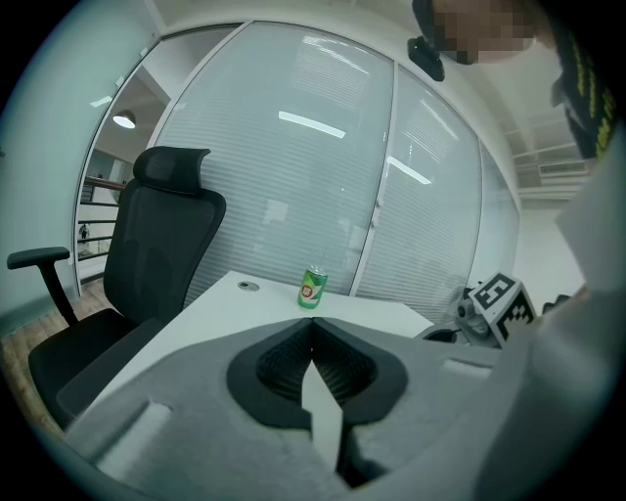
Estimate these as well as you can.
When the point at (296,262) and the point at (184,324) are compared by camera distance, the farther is the point at (296,262).
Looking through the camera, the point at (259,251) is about fifty-six centimetres away.
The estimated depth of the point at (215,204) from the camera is forty centimetres.
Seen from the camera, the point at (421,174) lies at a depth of sixty-five centimetres.
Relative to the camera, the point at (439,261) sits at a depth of seventy-six centimetres.
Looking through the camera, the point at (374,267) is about sixty-six centimetres away.
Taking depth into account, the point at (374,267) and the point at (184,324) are sixty-nine centimetres apart.
